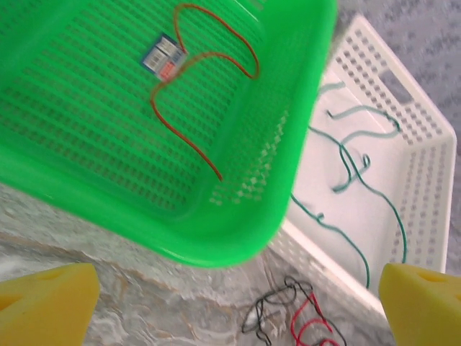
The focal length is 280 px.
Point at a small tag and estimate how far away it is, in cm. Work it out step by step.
Location: (166, 58)
Endpoints: (153, 48), (178, 69)
Span in the image = sqrt((178 - 153)**2 + (69 - 48)**2) = 33 px
True span ~ 3.2 cm
Distance from the camera = focal length * true span / span in the image = 280 * 3.2 / 33 = 27.2 cm
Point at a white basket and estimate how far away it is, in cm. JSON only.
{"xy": [412, 169], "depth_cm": 45.9}
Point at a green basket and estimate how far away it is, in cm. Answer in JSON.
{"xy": [87, 147], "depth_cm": 23.6}
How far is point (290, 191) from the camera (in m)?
0.213
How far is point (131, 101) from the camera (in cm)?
26.5
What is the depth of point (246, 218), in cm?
20.4
